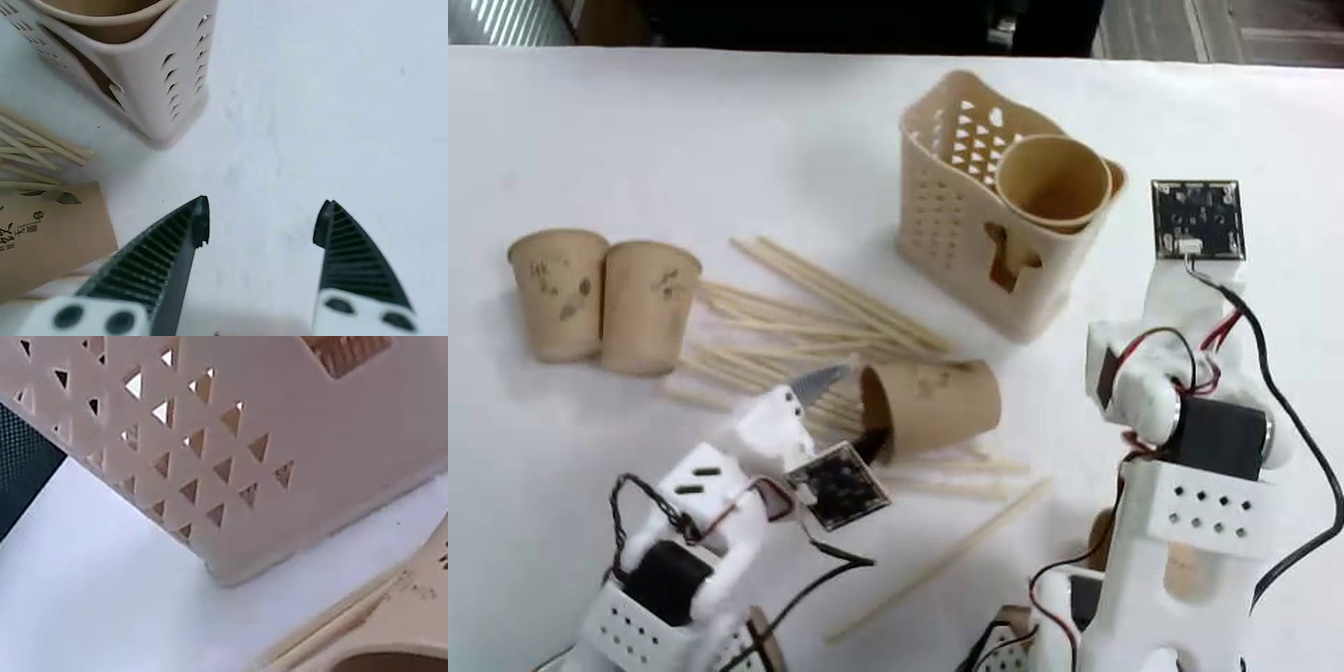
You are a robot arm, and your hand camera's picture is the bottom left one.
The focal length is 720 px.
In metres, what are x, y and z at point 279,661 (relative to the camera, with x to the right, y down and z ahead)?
(0.020, 0.057, 0.259)

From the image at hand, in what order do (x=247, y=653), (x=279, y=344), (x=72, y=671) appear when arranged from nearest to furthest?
(x=279, y=344) < (x=247, y=653) < (x=72, y=671)

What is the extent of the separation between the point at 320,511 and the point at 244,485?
35 millimetres

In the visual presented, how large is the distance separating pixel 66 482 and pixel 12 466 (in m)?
0.22

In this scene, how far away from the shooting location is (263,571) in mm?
301

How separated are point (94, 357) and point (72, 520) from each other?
222 mm

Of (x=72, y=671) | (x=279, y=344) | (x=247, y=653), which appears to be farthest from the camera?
(x=72, y=671)

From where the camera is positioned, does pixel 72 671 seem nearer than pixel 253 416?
No

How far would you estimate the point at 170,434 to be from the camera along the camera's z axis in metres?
0.26

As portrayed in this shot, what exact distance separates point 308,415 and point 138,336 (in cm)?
6.4

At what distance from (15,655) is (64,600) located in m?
0.04

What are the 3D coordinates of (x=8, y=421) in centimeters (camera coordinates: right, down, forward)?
(-19.0, -7.2, 66.2)

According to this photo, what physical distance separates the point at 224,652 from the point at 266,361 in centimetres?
11.6

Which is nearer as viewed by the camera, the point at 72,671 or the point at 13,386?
the point at 13,386

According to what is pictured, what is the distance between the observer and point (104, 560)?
392mm

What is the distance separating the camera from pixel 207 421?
0.26 metres

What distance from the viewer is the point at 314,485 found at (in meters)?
0.28

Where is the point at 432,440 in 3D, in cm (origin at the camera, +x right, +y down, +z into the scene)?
(7.7, -2.3, 26.5)

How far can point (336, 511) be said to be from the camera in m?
0.29

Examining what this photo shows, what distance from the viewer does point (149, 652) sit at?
0.32 meters

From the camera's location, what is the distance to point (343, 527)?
28.6 cm

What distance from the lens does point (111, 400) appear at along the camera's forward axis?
24.7cm
